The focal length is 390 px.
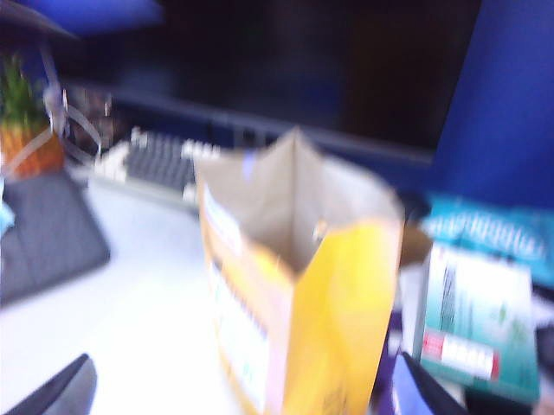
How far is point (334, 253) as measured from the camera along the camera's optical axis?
23.0 centimetres

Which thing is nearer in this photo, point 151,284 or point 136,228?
point 151,284

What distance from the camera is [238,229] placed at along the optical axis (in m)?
0.236

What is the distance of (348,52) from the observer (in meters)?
0.469

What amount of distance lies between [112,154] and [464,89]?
61.5cm

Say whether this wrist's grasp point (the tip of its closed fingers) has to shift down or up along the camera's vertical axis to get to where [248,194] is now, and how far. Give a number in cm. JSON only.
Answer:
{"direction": "up", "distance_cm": 4.7}

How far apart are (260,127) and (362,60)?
0.576ft

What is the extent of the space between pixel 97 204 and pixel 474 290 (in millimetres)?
603

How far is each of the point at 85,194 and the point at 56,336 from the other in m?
0.307

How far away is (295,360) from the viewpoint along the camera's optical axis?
0.254 m

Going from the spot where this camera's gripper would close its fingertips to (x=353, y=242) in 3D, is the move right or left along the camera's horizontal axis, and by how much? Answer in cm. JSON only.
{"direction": "right", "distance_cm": 5.2}

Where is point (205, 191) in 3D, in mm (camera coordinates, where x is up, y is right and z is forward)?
(10, -53, 270)

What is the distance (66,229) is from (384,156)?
1.584 ft

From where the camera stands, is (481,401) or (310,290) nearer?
(310,290)

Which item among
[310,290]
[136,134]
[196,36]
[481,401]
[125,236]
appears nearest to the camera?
[310,290]

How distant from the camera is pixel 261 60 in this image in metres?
0.515

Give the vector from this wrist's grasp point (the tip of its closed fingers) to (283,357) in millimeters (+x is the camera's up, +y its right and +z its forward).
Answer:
(-58, 10, 152)

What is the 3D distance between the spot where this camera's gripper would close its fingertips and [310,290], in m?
0.131

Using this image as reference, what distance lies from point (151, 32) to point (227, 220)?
1.387 feet

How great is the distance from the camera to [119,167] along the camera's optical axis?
0.724 m

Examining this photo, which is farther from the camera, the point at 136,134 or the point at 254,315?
the point at 136,134

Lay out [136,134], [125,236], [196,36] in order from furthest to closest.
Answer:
[136,134] > [125,236] > [196,36]

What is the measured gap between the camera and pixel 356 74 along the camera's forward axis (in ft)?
1.582

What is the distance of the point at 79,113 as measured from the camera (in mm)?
732

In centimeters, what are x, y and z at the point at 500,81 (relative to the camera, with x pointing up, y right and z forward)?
(17.0, 29.8, 53.9)

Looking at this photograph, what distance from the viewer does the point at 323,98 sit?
51.6 cm

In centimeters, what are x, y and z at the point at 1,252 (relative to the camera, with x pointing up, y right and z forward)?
(-6.5, -39.7, 55.8)
